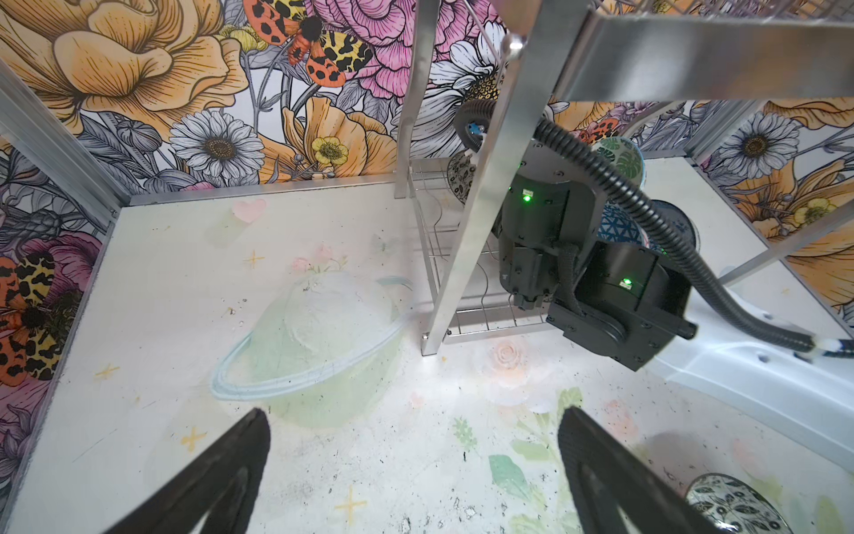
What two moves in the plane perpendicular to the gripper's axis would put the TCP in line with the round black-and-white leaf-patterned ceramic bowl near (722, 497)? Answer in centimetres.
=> right by 33.0 / down by 27.1
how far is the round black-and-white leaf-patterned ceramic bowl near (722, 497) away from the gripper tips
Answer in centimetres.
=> 44.2
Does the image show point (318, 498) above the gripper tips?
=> no
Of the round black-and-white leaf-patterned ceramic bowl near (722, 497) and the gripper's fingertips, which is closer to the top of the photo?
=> the gripper's fingertips
